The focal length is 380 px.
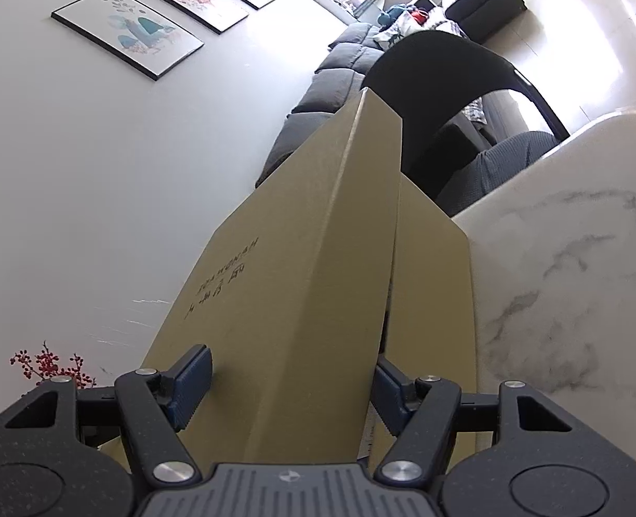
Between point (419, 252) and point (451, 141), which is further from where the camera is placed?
point (451, 141)

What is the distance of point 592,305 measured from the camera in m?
0.23

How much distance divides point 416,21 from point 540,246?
2.83 metres

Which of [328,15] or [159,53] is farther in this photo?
[328,15]

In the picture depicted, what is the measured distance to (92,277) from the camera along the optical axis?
1.00 meters

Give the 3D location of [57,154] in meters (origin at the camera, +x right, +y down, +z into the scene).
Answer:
(-0.867, -0.359, 1.062)

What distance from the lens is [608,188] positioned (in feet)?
0.88

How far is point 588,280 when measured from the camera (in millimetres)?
247

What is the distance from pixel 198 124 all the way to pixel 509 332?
4.994 feet

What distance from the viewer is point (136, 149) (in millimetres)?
1275

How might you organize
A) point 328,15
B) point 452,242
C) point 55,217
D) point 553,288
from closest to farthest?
point 553,288
point 452,242
point 55,217
point 328,15

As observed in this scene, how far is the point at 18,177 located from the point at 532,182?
1315 millimetres

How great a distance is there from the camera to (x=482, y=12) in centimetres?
220.6

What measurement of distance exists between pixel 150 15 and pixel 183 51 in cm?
33.3

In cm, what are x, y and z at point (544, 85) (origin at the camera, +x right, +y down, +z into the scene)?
(118.9, -89.0, 162.2)

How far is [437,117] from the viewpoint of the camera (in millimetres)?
964

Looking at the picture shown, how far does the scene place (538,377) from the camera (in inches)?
9.59

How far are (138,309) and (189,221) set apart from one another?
383 mm

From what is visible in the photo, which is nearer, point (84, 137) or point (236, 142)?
point (84, 137)

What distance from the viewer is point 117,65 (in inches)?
54.08

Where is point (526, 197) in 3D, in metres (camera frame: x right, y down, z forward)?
(0.214, -0.063, 0.355)

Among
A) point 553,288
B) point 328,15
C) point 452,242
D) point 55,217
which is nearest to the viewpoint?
point 553,288

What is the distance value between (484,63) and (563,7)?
1.90m
